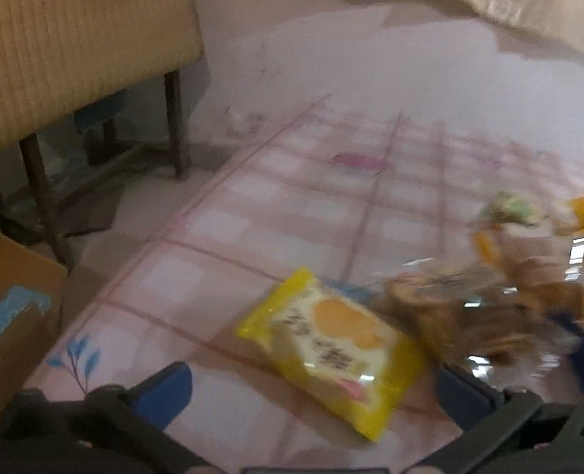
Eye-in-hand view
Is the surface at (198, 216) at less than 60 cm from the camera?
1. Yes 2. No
1
